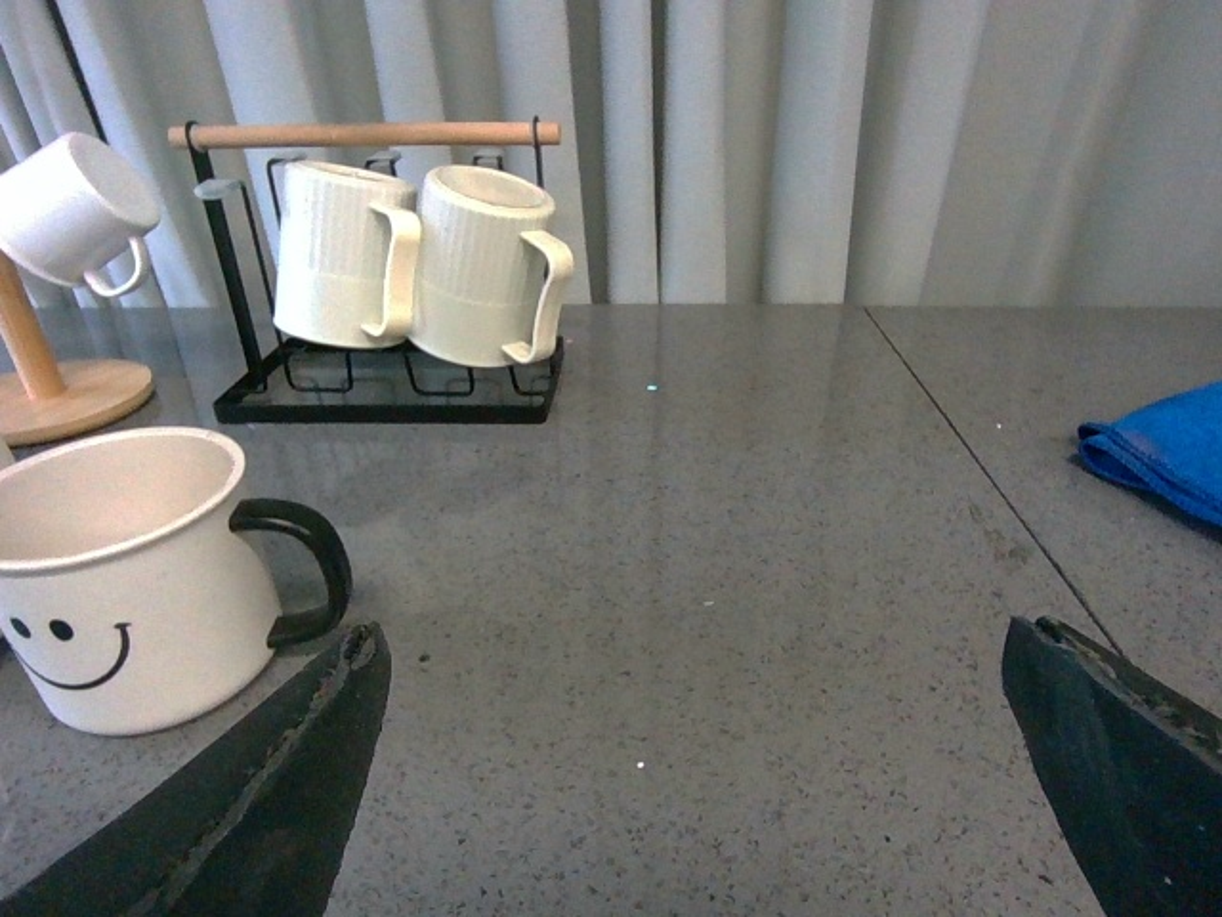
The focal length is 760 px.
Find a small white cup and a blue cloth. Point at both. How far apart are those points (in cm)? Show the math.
Small white cup: at (333, 291), depth ≈ 44.5 cm
Blue cloth: at (1159, 449), depth ≈ 41.1 cm
Difference across the image ≈ 47.2 cm
Depth difference = 44.5 - 41.1 = 3.4 cm
Distance = √(difference across the image² + depth difference²) = √(47.2² + 3.4²) = 47.3 cm
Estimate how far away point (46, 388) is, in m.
0.53
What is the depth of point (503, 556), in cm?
37.7
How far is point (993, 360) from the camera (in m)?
0.58
